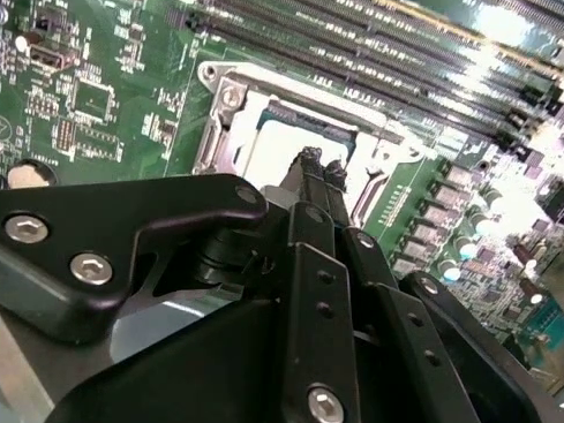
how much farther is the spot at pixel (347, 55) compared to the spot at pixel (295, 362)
11.5 centimetres
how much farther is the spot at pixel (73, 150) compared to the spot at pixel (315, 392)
14.6 centimetres
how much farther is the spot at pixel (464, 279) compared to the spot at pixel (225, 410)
16.9 centimetres
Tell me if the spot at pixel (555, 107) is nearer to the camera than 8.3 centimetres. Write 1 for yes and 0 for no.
0
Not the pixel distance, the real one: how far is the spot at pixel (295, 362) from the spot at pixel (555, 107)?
16.0 centimetres
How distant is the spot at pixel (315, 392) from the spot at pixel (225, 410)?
1.3 centimetres
